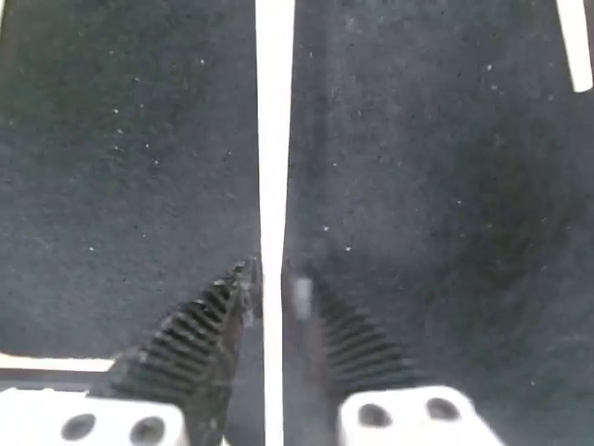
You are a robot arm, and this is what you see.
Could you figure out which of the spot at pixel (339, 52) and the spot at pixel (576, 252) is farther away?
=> The spot at pixel (576, 252) is further away.
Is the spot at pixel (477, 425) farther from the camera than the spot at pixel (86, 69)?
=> no
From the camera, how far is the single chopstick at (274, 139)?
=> Maybe 0.136 metres.
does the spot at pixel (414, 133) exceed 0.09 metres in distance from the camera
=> yes
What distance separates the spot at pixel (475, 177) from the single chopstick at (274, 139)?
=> Around 0.070 metres, point to point.
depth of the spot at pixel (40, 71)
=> Roughly 0.125 metres.
